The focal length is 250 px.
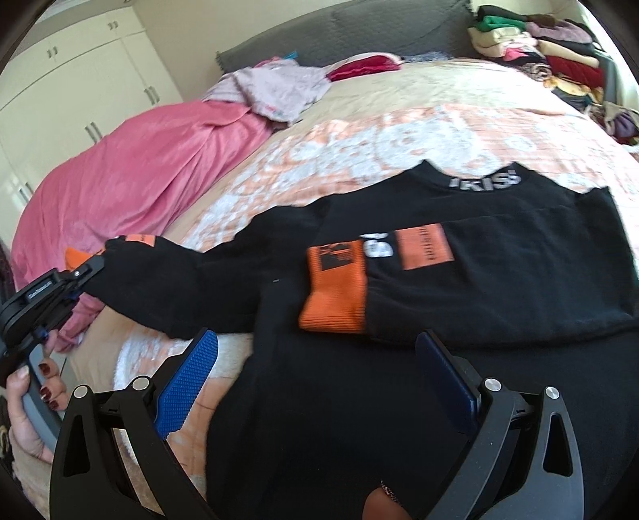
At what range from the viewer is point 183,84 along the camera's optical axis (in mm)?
1870

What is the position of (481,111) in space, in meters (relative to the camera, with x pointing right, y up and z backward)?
(0.368, 0.338, -0.397)

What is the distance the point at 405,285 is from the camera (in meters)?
0.188

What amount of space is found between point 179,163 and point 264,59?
1760 mm

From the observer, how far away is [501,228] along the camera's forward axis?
0.606 ft

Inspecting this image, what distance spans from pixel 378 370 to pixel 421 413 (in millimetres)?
43

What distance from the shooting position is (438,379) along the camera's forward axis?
0.083 m

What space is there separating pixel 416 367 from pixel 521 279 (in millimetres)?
114

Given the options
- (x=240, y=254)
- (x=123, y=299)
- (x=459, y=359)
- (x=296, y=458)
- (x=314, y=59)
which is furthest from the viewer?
(x=314, y=59)

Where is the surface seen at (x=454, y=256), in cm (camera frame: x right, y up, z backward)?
(11.4, 0.3, -18.8)

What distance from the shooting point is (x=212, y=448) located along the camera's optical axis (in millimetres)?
133

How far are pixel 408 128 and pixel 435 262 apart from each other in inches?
13.60

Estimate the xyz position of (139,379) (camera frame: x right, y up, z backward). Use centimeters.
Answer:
(-6.4, -4.2, -6.3)

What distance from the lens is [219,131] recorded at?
56.5 cm

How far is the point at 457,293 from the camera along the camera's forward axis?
0.547 feet

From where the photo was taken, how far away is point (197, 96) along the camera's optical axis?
198.1 centimetres

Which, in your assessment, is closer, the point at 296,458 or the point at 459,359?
the point at 459,359

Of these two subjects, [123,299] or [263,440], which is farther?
[123,299]

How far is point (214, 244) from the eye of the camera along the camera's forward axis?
13.85 inches

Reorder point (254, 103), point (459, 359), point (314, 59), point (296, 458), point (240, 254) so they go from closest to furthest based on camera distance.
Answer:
point (459, 359)
point (296, 458)
point (240, 254)
point (254, 103)
point (314, 59)

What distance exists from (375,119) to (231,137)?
38.8cm

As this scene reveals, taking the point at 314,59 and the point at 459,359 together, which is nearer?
the point at 459,359

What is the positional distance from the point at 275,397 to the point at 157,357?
7.30 inches
